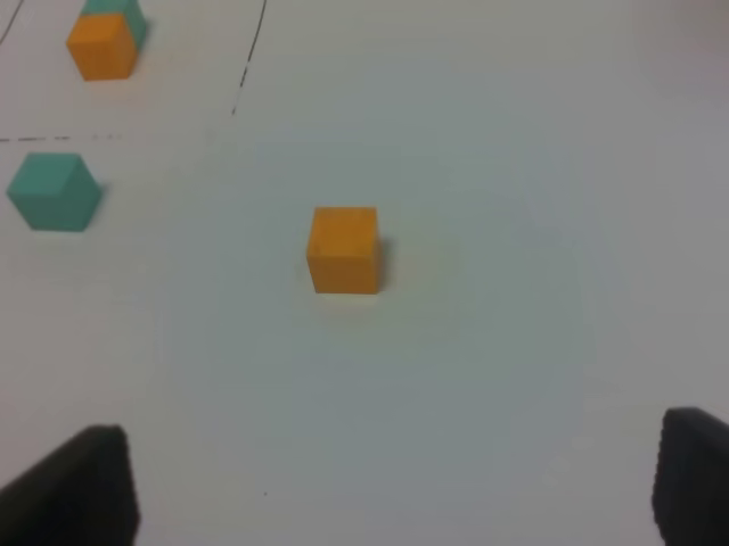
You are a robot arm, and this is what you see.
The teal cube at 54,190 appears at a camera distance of 47.2 cm.
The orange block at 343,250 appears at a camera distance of 41.0 cm.
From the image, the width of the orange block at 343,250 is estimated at 4.3 cm.
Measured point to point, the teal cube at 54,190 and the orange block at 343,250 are 21.3 cm apart.
